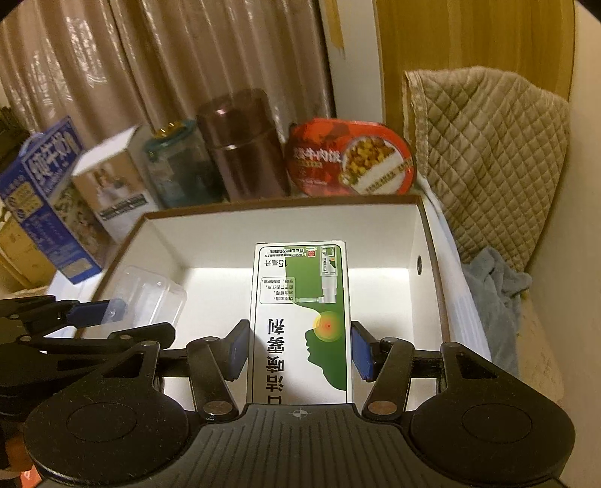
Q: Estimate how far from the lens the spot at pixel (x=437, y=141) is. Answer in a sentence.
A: The camera sees the spot at pixel (x=437, y=141) at a depth of 16.3 in.
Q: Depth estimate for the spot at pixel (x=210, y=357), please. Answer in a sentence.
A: The spot at pixel (x=210, y=357) appears at a camera distance of 3.2 in.
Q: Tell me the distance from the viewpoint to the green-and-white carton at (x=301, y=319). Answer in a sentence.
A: The range from the camera to the green-and-white carton at (x=301, y=319) is 5.1 in.
